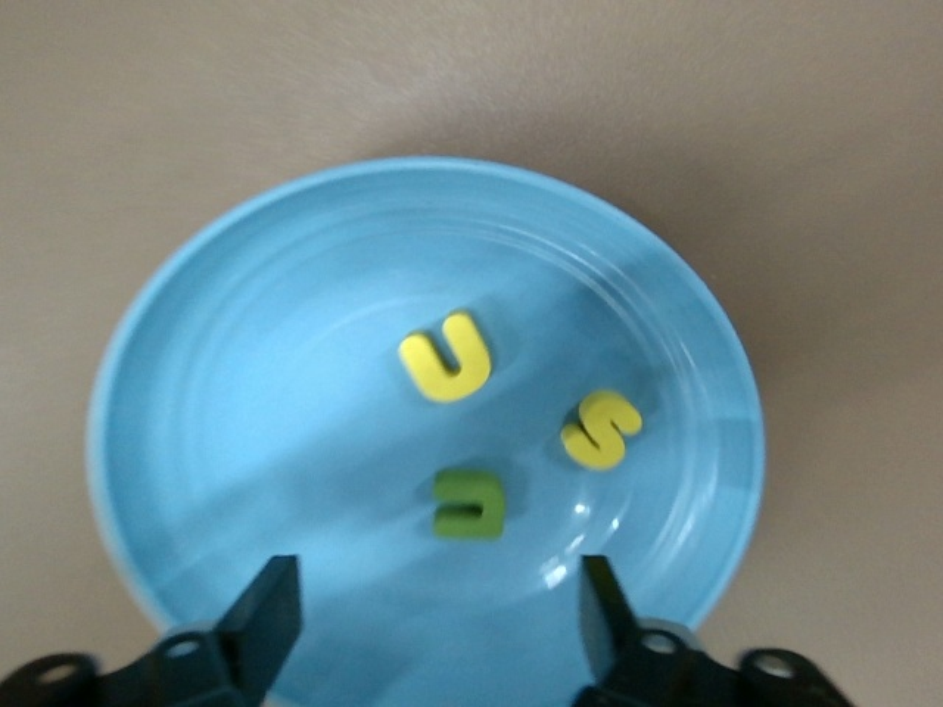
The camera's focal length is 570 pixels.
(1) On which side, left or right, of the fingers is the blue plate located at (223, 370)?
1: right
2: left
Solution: 2
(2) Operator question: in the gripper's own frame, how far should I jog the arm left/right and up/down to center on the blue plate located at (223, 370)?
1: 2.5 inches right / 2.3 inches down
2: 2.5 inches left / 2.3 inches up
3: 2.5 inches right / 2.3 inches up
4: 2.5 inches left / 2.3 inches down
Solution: 2
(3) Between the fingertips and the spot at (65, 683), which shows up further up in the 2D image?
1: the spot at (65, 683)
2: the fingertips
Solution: 2
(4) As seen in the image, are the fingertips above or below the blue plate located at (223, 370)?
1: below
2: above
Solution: 1
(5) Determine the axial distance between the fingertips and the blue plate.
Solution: 0.4 inches.
